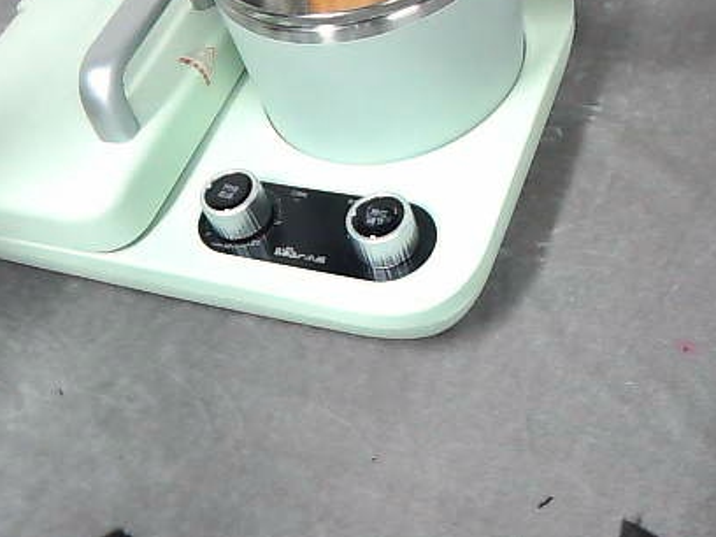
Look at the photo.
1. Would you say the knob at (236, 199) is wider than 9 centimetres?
No.
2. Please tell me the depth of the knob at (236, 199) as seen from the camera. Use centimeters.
About 40.7 centimetres from the camera.
